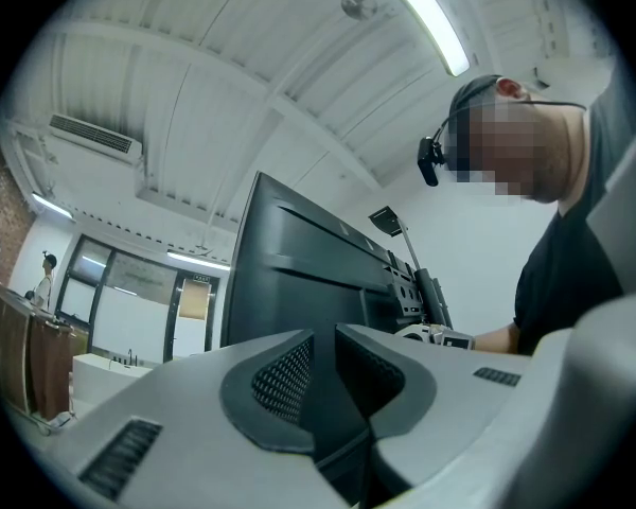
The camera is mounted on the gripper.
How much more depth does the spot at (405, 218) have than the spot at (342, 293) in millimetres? 1087 mm
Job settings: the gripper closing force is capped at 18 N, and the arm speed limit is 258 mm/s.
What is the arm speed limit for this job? The arm speed limit is 258 mm/s.
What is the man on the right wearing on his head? A strap with a black device
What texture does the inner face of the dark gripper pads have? A raised, bumpy grid
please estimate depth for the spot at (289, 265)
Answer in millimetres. 270 mm
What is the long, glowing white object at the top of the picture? It is a ceiling light.
